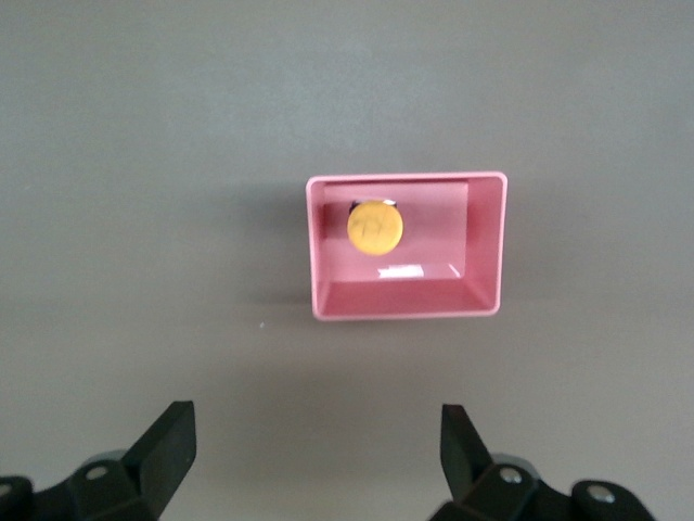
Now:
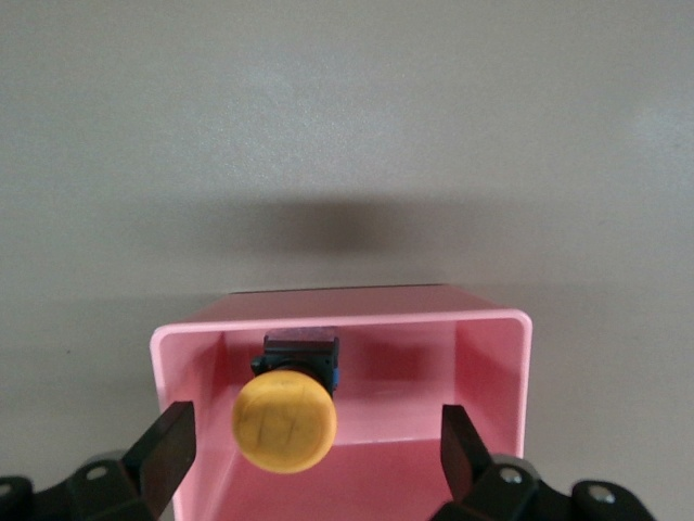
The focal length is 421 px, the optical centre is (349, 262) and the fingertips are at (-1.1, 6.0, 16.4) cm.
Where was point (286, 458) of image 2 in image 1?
[376, 244]
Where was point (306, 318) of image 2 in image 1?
[384, 174]
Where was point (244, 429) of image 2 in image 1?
[355, 228]
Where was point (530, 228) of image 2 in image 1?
[517, 141]
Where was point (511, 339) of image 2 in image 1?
[495, 191]
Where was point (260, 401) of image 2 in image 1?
[364, 213]
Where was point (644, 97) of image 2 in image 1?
[591, 56]
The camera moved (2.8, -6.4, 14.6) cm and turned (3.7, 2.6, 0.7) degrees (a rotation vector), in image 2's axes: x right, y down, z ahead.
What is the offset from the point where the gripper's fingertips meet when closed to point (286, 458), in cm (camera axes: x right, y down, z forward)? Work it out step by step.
Same point in image 1: (376, 244)
Lens distortion: small
Corrected for the turn = (376, 244) rotated by (-3.7, -2.6, -0.7) degrees = (357, 271)
Disparity in y = 271 - 458 = -187 px
Pixels from centre = 271 - 262 = 9 px
Depth = (focal length * move down - pixels from centre * move ahead) / disparity = (421 * (-6.4) - 9 * 14.6) / (-187) = (-2694.4 - 131.4) / (-187) = -2825.8 / (-187) = 15.1 cm
Right of the camera = (x - centre x) * depth / focal length = (286 - 349) * 15.1 / 421 = -2.3 cm
Down from the camera = (y - centre y) * depth / focal length = (458 - 262) * 15.1 / 421 = 7.0 cm
From the fingertips = (right, down, depth) - fingertips = (-2.3, 7.0, 15.1) - (-1.1, 6.0, 16.4) = (-1.2, 1.0, -1.3) cm
Between the fingers? yes
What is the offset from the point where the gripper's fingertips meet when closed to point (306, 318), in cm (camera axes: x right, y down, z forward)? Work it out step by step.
Same point in image 1: (384, 174)
Lens distortion: small
Corrected for the turn = (384, 174) rotated by (-3.7, -2.6, -0.7) degrees = (364, 202)
Disparity in y = 202 - 318 = -116 px
Pixels from centre = 202 - 262 = -60 px
Depth = (focal length * move down - pixels from centre * move ahead) / disparity = (421 * (-6.4) - (-60) * 14.6) / (-116) = (-2694.4 - (-876)) / (-116) = -1818.4 / (-116) = 15.7 cm
Right of the camera = (x - centre x) * depth / focal length = (306 - 349) * 15.7 / 421 = -1.6 cm
Down from the camera = (y - centre y) * depth / focal length = (318 - 262) * 15.7 / 421 = 2.1 cm
From the fingertips = (right, down, depth) - fingertips = (-1.6, 2.1, 15.7) - (-1.1, 6.0, 16.4) = (-0.5, -3.9, -0.7) cm
Between the fingers? no
